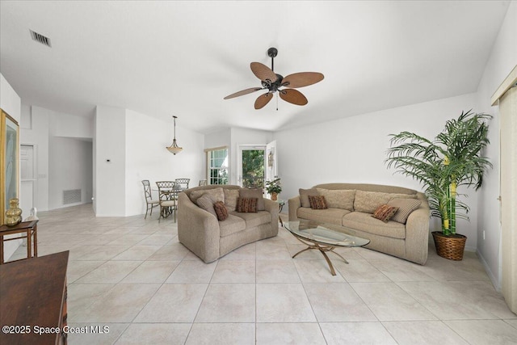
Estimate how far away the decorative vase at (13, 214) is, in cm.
198.6
